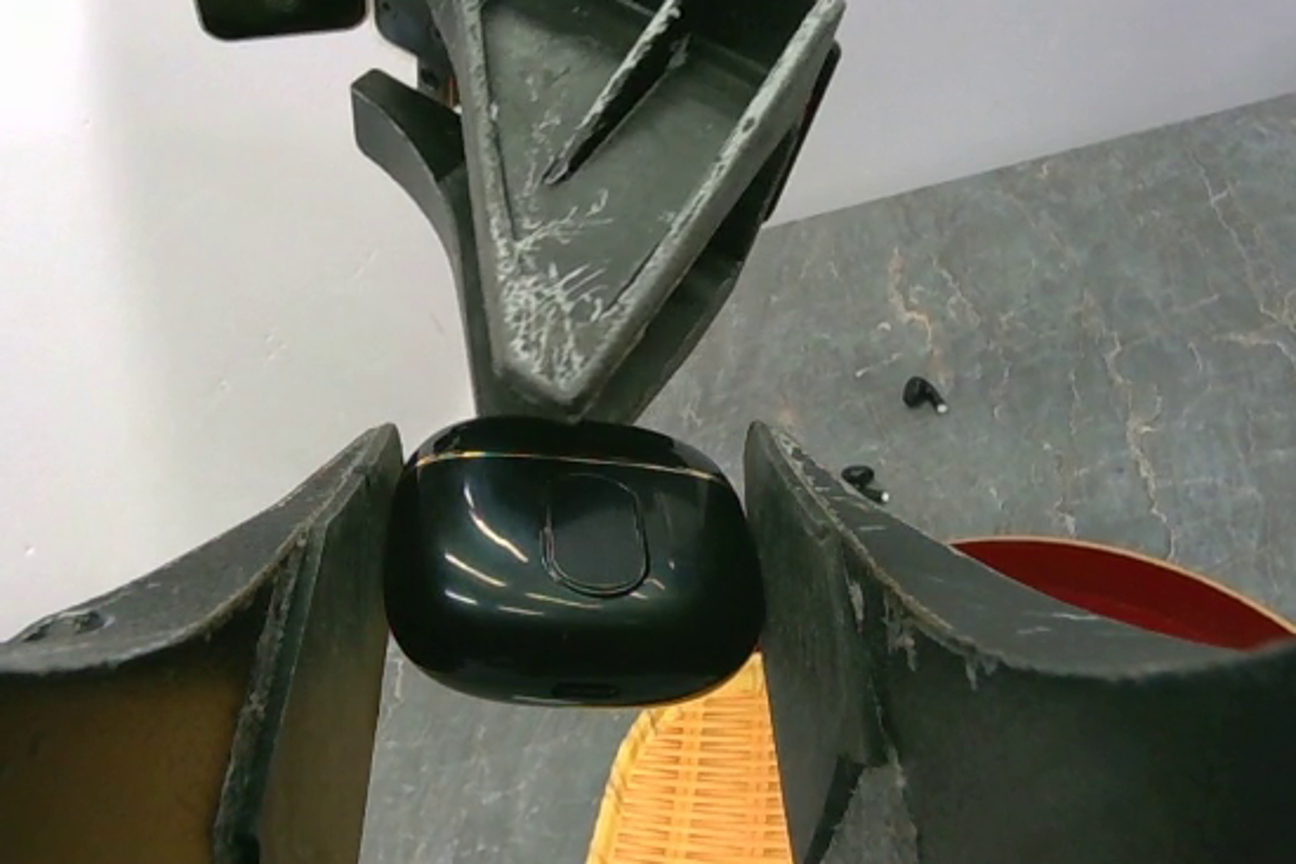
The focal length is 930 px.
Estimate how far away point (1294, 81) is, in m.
0.624
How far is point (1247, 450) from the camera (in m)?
0.410
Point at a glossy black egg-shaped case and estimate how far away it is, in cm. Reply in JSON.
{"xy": [571, 566], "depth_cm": 12.0}
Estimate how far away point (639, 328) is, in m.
0.127
